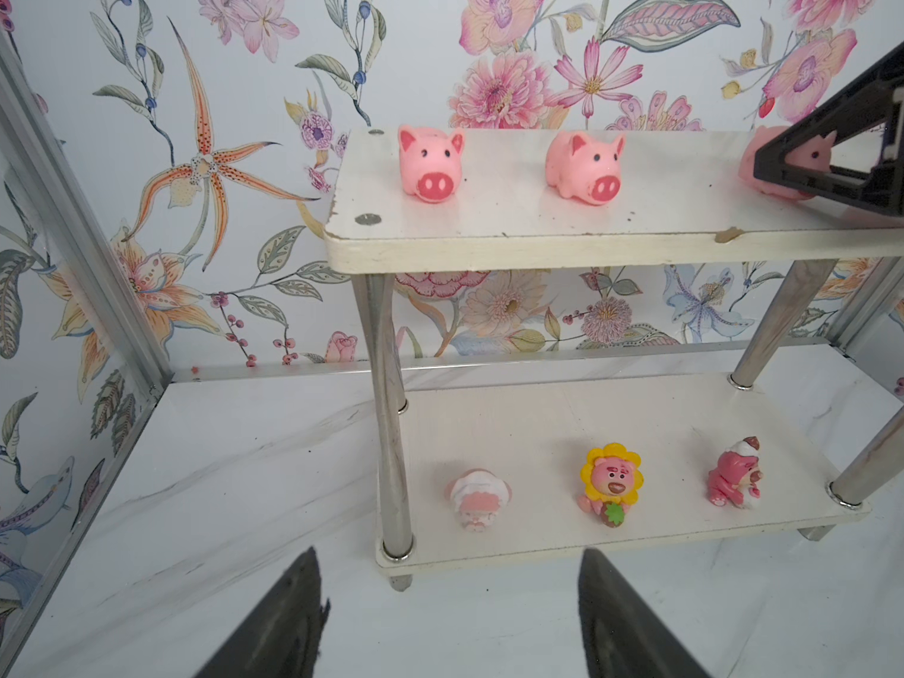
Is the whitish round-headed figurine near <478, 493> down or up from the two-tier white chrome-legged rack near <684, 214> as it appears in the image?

down

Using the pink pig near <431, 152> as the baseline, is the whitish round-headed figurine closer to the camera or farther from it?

farther

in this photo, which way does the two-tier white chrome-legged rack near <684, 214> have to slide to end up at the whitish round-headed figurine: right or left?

left

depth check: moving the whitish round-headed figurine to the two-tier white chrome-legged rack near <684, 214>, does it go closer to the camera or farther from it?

closer

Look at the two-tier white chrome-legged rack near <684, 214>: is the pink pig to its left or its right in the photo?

left

